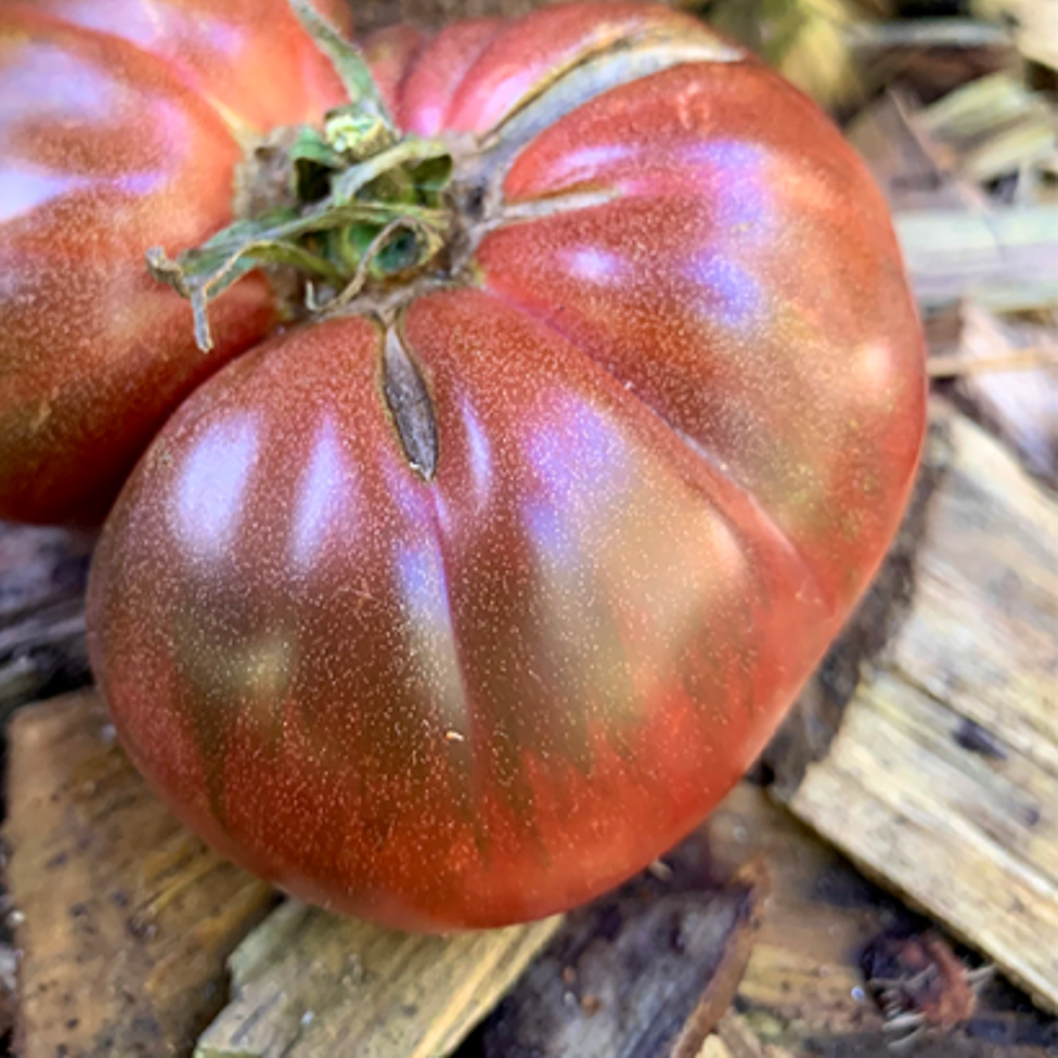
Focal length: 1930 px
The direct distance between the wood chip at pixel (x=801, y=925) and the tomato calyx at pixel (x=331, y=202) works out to 9 centimeters.
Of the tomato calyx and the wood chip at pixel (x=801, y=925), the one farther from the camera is the wood chip.
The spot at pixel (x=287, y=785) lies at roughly 16 centimeters from the camera.
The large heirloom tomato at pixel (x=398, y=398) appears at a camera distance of 16 centimeters.
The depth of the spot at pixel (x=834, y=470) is 17 centimeters.
